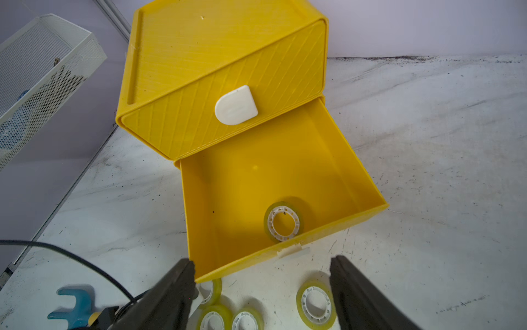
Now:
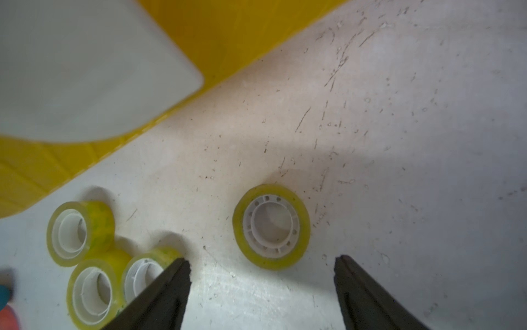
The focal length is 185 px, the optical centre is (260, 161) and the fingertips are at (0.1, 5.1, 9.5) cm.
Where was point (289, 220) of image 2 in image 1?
[325, 303]
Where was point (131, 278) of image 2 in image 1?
[235, 323]
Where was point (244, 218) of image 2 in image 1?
[301, 298]
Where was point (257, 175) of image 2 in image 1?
[306, 272]
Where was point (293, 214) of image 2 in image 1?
[328, 300]
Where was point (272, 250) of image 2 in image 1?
[316, 320]
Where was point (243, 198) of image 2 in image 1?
[301, 287]
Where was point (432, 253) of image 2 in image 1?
out of view
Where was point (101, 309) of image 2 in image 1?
out of view
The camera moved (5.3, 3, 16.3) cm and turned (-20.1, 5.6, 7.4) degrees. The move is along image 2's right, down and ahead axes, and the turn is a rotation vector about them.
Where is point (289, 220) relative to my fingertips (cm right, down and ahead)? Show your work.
Same point in image 1: (325, 303)
Lens distortion: small
Without the rotation = (325, 303) rotated by (20.1, -5.6, -7.4) degrees = (307, 211)
Shift in x = 307 - 289 = 18 px
Pixels from centre = 307 - 260 = 47 px
Depth = (focal length * move right - pixels from centre * move ahead) / shift = (185 * 5.3 - 47 * 16.3) / 18 = (980.5 - 766.1) / 18 = 214.4 / 18 = 11.9 cm
Right of the camera ~ 1.9 cm
Down from the camera ~ 3.5 cm
Offset = (right, down, depth) - fingertips = (1.9, 3.5, 11.9) - (0.1, 5.1, 9.5) = (1.8, -1.6, 2.4) cm
Between the fingers? no
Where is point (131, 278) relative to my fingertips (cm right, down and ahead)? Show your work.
Same point in image 1: (235, 323)
Lens distortion: small
Without the rotation = (235, 323) rotated by (20.1, -5.6, -7.4) degrees = (237, 236)
Shift in x = 237 - 131 = 106 px
Pixels from centre = 237 - 260 = -23 px
Depth = (focal length * move right - pixels from centre * move ahead) / shift = (185 * 5.3 - (-23) * 16.3) / 106 = (980.5 - (-374.9)) / 106 = 1355.4 / 106 = 12.8 cm
Right of the camera ~ -8.9 cm
Down from the camera ~ 7.6 cm
Offset = (right, down, depth) - fingertips = (-8.9, 7.6, 12.8) - (0.1, 5.1, 9.5) = (-9.0, 2.5, 3.3) cm
Between the fingers? no
